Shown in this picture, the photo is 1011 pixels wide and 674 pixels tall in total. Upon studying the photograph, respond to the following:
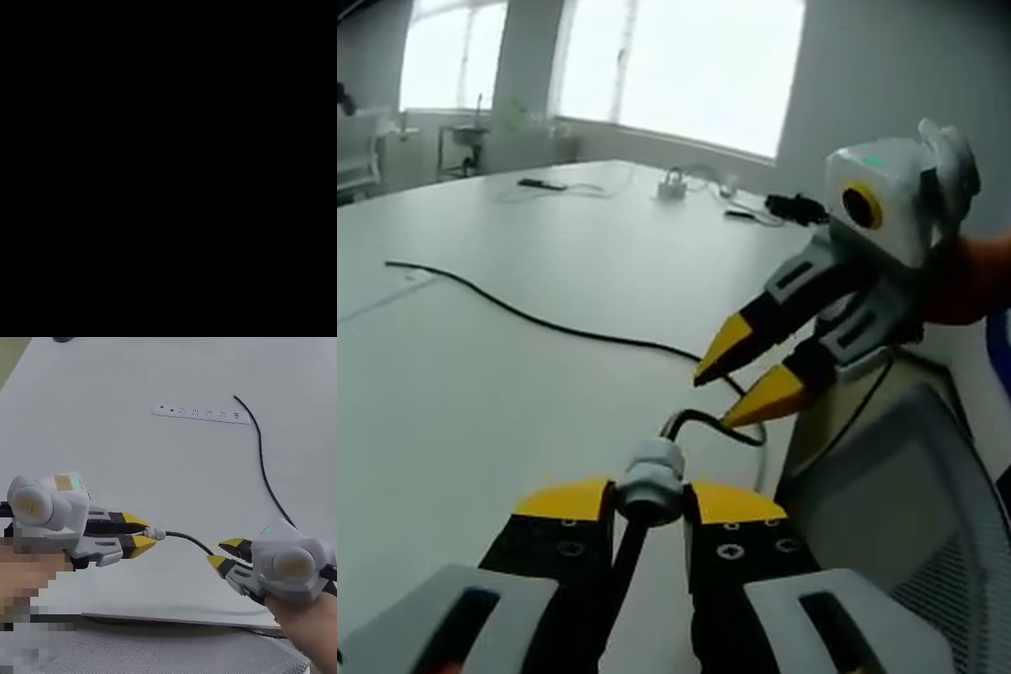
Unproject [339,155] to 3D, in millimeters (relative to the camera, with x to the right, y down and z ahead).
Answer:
(-2417, -1280, 1824)

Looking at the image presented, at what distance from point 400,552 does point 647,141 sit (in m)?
2.804

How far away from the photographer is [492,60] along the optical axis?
2.751 meters

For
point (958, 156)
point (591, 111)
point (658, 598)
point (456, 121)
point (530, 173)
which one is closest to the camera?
point (958, 156)

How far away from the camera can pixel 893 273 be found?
19.7 cm

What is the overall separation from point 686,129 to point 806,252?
2.605m

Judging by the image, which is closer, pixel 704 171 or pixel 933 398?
pixel 933 398

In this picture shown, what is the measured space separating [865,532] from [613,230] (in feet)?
2.801

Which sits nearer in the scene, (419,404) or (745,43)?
(419,404)

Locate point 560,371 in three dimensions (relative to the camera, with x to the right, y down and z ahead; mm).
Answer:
(-134, 42, 449)

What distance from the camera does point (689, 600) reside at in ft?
0.813

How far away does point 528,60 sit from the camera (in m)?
2.575

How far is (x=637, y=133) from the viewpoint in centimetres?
254.5

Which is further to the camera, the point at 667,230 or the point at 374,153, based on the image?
the point at 374,153

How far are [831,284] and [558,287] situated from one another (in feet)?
1.610

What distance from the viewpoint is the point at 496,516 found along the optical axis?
272mm

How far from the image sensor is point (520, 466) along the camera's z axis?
1.058ft

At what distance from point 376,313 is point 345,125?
8.994 ft

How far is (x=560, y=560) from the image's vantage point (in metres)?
0.073

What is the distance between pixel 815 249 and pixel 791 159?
7.569ft

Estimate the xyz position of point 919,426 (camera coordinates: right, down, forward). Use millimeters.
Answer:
(195, 74, 262)

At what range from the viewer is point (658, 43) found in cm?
222.7

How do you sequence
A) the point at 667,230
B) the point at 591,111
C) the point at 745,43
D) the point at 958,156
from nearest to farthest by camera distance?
the point at 958,156, the point at 667,230, the point at 745,43, the point at 591,111
